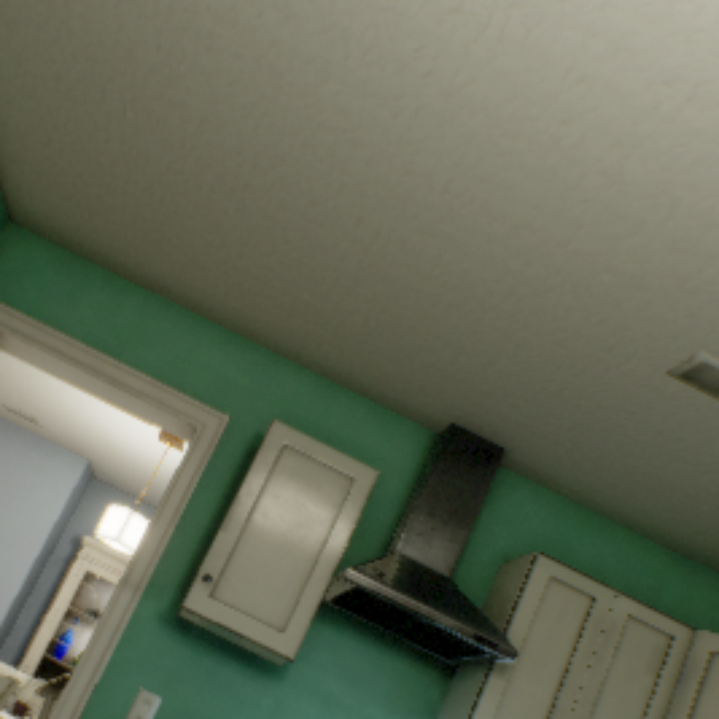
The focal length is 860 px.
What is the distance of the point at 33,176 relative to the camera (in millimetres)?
2907

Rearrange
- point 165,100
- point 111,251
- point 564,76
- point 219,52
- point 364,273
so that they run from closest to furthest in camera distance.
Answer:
point 564,76 < point 219,52 < point 165,100 < point 364,273 < point 111,251

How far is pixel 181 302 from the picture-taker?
3270mm

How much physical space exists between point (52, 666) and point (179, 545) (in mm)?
3650

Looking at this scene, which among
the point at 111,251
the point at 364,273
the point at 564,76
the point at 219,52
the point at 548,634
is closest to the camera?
the point at 564,76

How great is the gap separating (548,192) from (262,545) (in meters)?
1.34

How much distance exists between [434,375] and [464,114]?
3.72 feet

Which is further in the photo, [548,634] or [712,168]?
[548,634]

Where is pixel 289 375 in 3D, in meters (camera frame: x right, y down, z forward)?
(-0.27, 0.08, 3.30)

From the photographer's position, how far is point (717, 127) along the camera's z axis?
1.80 metres

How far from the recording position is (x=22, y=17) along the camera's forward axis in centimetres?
227

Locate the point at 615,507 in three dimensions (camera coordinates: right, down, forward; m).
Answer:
(0.93, 0.57, 3.29)

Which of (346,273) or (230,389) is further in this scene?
(230,389)

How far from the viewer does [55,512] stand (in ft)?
19.2

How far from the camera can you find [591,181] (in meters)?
2.02

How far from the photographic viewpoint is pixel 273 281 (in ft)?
9.44

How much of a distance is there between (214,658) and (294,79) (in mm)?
1830

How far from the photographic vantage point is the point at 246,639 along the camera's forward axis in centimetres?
262

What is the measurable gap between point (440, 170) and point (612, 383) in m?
0.86

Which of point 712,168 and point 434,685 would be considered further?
point 434,685

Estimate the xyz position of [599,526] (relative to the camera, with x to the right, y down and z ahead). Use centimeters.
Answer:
(90, 66, 338)

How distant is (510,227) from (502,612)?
136cm

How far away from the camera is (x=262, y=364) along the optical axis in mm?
3290
